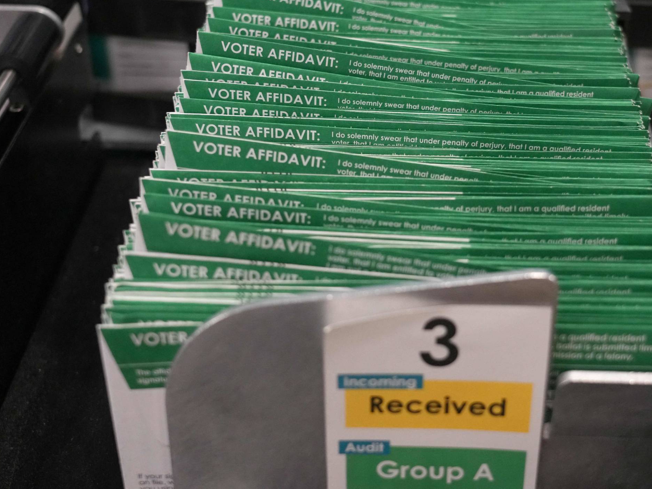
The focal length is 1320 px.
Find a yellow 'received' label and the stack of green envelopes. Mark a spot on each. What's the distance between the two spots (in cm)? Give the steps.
Yellow 'received' label: at (442, 406), depth ≈ 50.5 cm
Stack of green envelopes: at (407, 158), depth ≈ 56.8 cm
Difference across the image ≈ 9.8 cm
Depth difference = 56.8 - 50.5 = 6.3 cm
Distance = √(difference across the image² + depth difference²) = √(9.8² + 6.3²) = 11.7 cm
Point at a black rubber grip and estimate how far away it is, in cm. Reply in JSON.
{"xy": [25, 48], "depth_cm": 74.5}
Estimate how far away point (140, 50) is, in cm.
87.0
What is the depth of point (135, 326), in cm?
49.2
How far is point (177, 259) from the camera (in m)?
0.513
